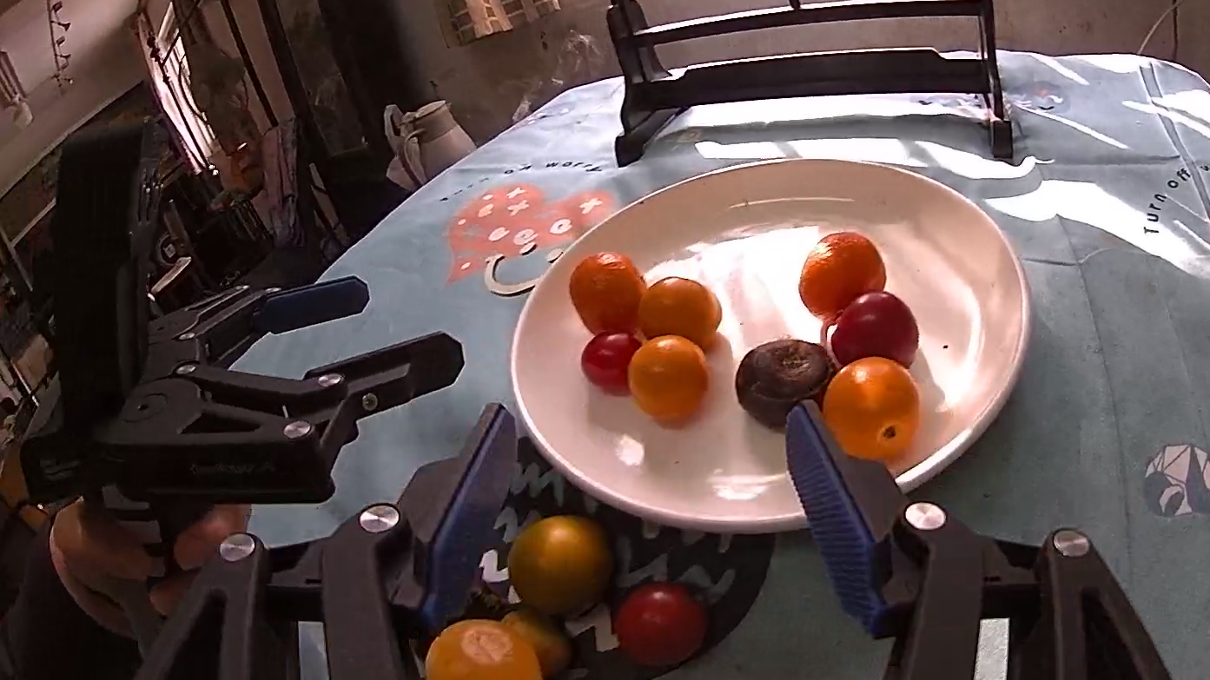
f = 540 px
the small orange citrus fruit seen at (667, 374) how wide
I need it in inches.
1.3in

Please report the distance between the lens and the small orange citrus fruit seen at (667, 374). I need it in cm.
21.9cm

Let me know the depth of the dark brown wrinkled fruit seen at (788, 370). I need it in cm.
20.8cm

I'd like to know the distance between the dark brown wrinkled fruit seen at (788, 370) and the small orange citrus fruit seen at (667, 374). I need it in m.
0.050m

